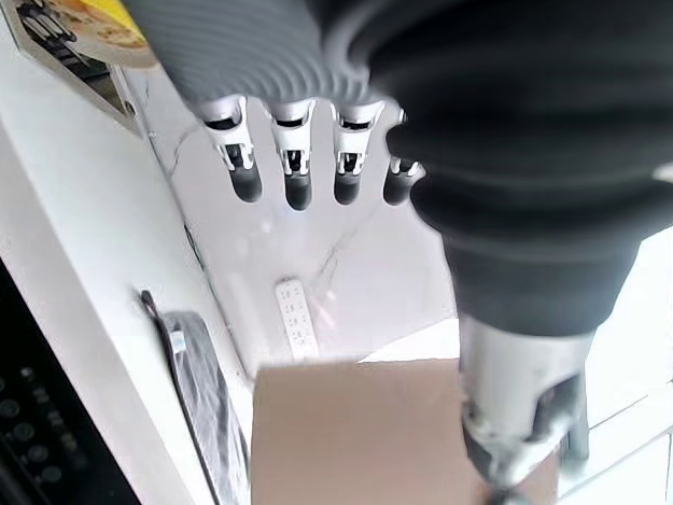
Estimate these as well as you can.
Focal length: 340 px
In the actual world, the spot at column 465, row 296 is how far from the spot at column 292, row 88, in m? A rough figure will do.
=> 0.06
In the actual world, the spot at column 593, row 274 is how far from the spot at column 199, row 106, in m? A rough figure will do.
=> 0.11
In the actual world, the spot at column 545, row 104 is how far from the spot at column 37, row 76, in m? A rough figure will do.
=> 0.39
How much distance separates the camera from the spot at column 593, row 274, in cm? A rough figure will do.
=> 5
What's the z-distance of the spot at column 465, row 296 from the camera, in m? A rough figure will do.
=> 0.06
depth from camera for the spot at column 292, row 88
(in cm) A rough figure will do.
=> 8
